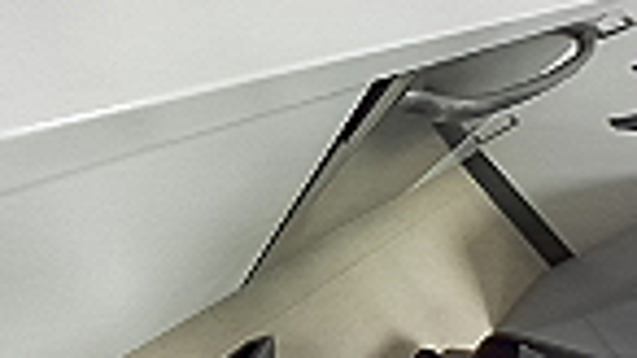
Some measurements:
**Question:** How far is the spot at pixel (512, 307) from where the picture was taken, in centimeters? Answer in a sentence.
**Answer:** The camera sees the spot at pixel (512, 307) at a depth of 133.3 centimeters.

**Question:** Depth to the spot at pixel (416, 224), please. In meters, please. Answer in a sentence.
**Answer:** The spot at pixel (416, 224) appears at a camera distance of 1.396 meters.

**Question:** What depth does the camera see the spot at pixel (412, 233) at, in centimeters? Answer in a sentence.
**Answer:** From the lens, the spot at pixel (412, 233) is about 136.7 centimeters away.

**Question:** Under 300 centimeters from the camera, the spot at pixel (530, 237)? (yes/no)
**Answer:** Yes

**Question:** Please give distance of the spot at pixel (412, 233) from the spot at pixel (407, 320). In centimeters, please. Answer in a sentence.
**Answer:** Between the spot at pixel (412, 233) and the spot at pixel (407, 320), the distance is 30.8 centimeters.

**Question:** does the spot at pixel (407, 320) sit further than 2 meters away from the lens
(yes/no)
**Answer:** No

